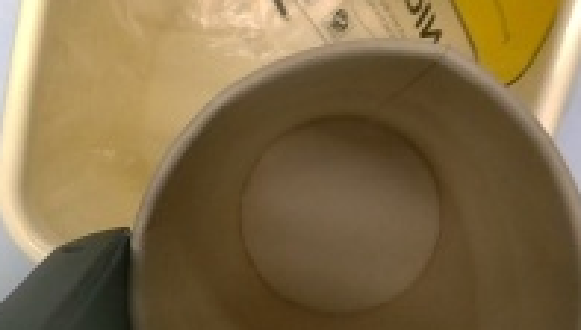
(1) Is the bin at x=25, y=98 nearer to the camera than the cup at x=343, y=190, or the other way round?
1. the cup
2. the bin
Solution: 1. the cup
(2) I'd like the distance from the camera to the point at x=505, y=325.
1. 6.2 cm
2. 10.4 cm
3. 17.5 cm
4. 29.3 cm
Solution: 2. 10.4 cm
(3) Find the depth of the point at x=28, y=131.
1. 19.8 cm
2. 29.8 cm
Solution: 1. 19.8 cm
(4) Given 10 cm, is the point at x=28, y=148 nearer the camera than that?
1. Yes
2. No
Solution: 2. No
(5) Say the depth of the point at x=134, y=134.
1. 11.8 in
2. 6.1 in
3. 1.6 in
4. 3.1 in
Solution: 1. 11.8 in
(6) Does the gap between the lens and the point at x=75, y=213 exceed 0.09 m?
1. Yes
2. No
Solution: 1. Yes
